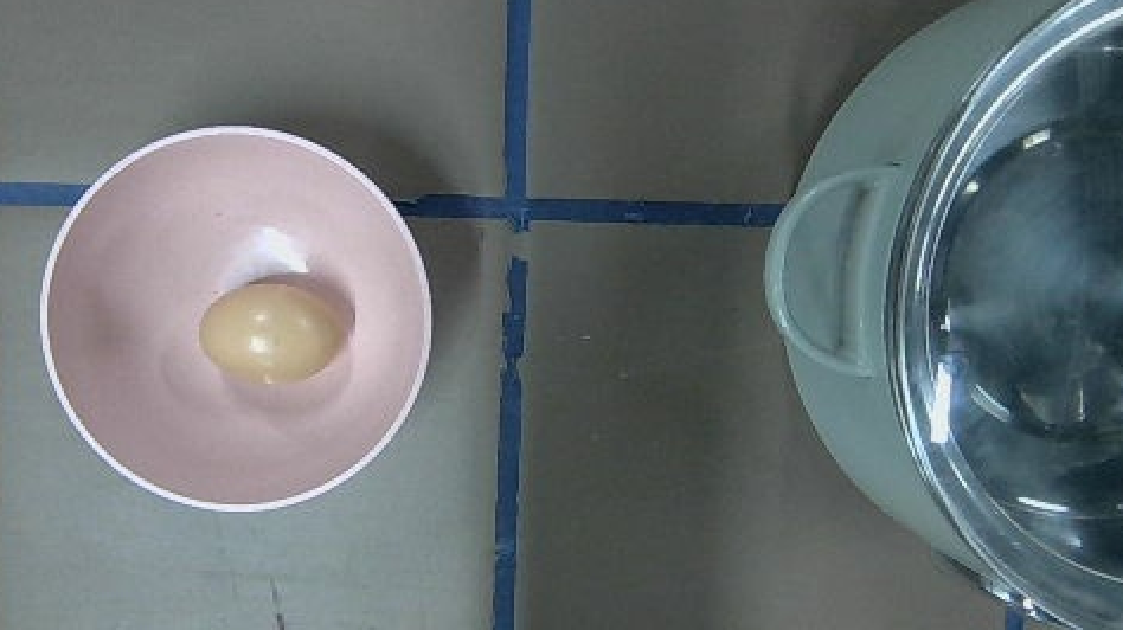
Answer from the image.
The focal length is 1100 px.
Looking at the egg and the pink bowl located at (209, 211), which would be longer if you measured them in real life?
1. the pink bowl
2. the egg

1

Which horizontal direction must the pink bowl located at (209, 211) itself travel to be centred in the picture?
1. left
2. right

2

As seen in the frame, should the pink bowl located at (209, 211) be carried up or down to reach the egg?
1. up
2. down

2

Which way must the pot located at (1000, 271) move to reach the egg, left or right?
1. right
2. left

2

